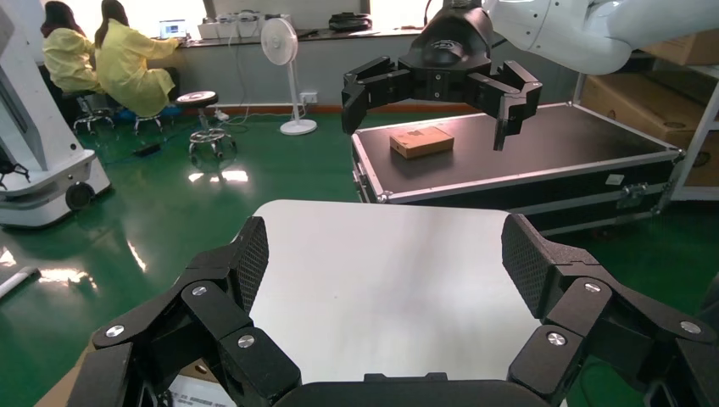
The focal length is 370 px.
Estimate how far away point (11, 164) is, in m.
2.060
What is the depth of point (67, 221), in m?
2.270
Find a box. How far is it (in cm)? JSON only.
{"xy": [423, 142], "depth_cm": 169.9}
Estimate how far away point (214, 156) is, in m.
3.101
